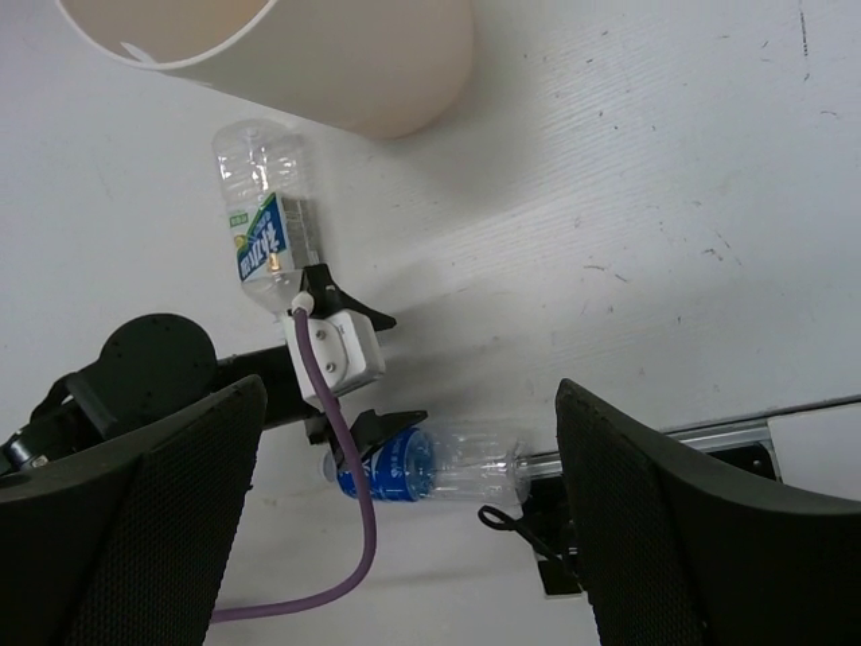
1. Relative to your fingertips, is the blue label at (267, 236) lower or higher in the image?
Higher
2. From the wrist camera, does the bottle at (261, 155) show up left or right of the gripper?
Left
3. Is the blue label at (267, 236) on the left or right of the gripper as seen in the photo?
Left
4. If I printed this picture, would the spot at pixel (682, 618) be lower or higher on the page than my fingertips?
Lower
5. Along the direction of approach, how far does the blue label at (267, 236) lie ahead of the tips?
10.8 inches
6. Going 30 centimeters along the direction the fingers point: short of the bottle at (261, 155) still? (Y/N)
Y
